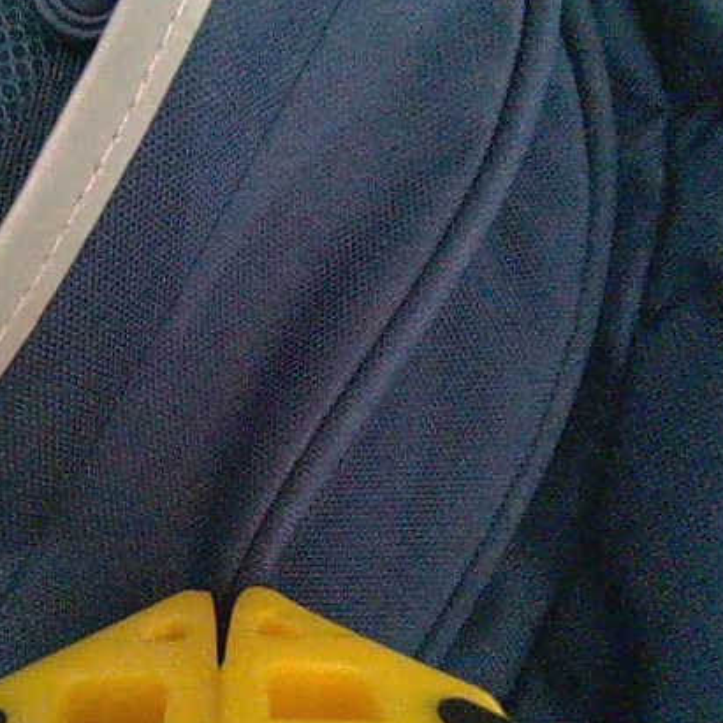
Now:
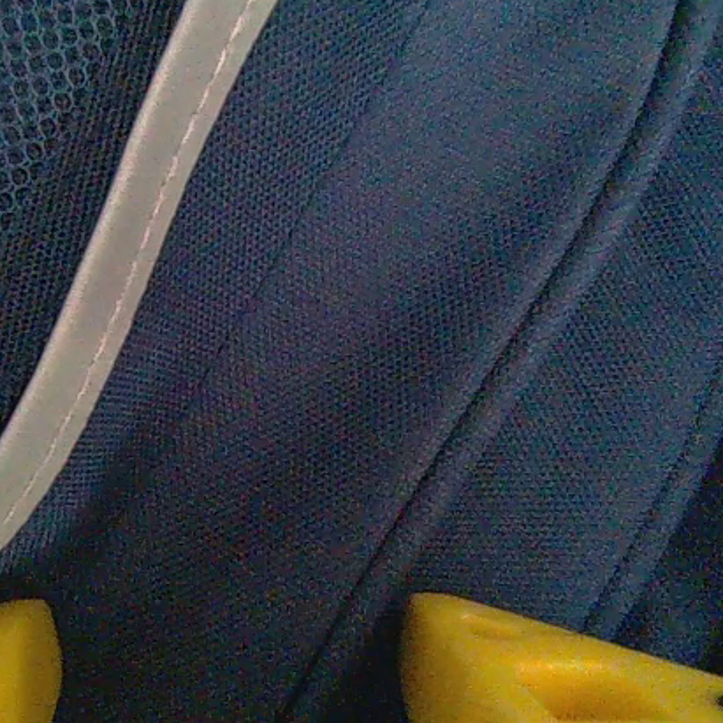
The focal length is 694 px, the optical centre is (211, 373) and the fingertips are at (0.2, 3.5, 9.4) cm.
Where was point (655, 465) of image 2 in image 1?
[504, 467]
